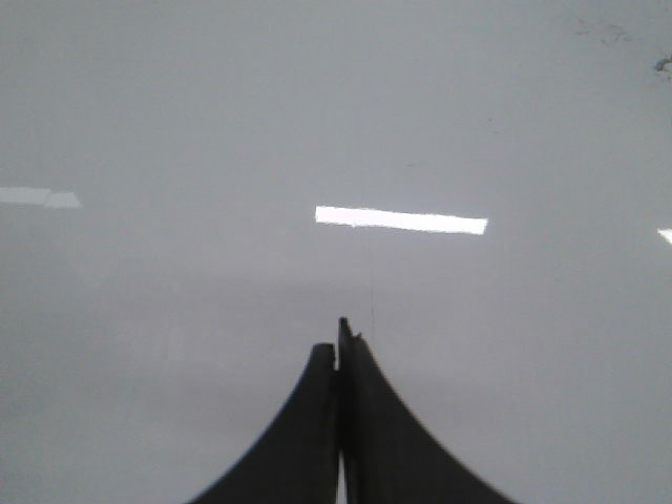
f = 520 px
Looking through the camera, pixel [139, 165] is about 0.329 metres away.
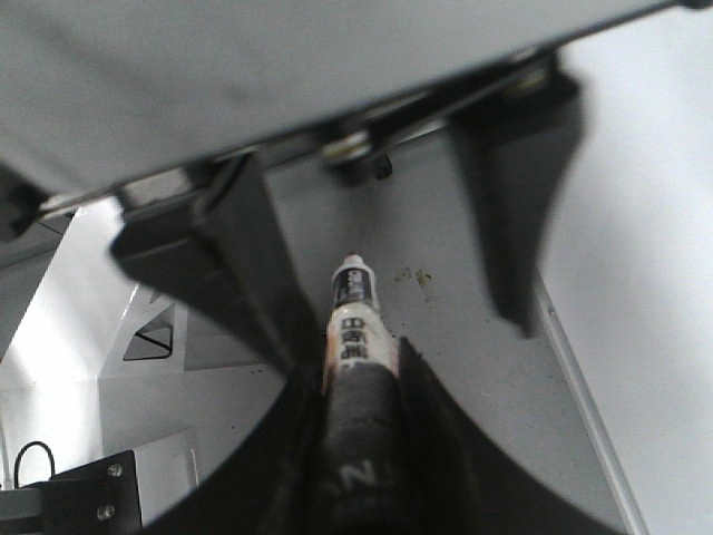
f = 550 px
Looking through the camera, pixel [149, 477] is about 0.418 metres away.
